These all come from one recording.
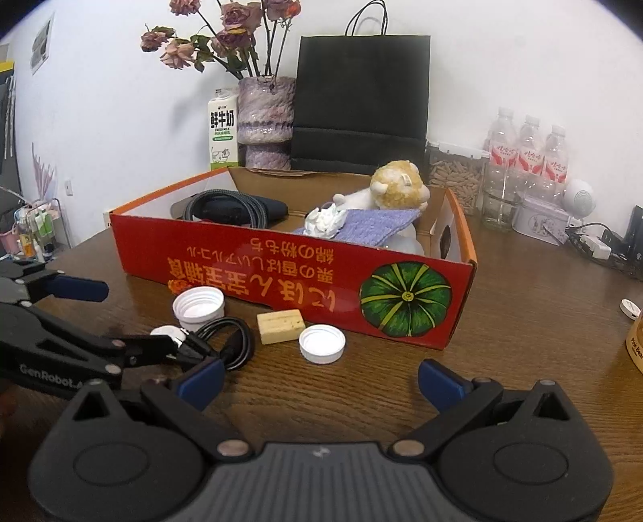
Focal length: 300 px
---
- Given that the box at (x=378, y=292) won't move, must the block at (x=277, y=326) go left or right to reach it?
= right
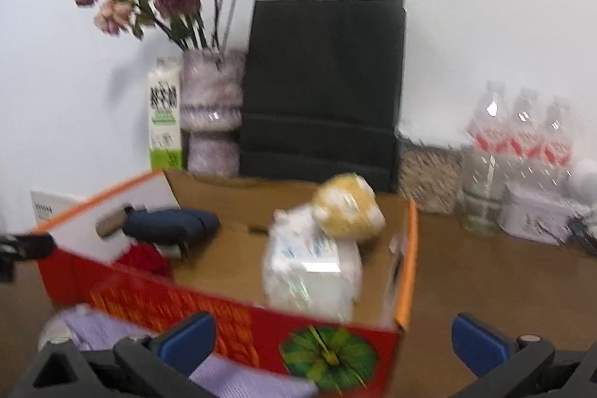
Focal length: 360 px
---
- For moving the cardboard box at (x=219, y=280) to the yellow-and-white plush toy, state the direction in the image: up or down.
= up
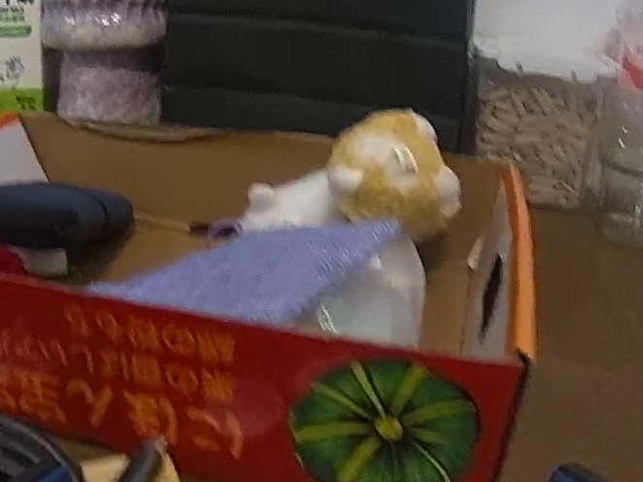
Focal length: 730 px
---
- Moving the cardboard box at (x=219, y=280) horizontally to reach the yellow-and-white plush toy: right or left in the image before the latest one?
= right
